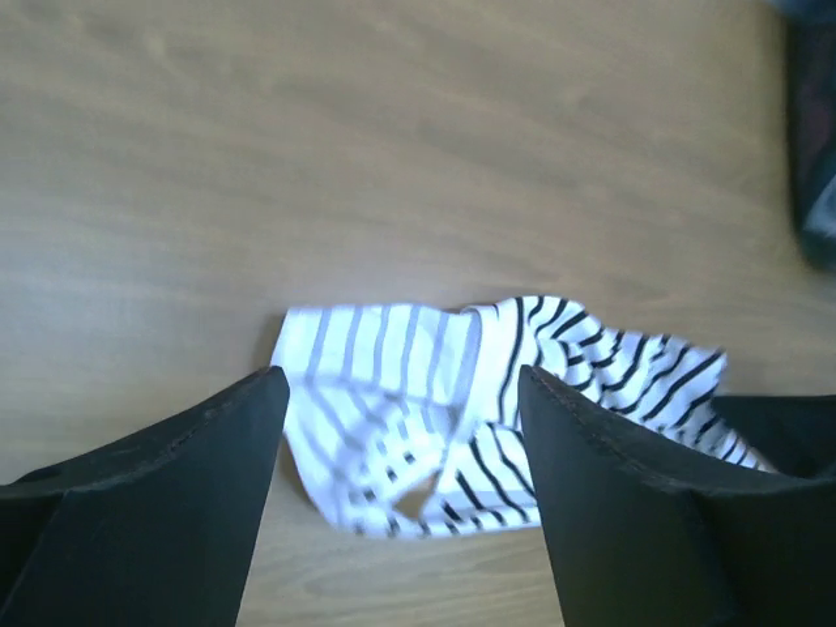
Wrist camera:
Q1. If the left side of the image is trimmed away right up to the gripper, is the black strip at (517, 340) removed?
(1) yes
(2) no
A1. (2)

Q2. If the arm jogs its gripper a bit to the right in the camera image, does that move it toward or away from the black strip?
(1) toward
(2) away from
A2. (1)

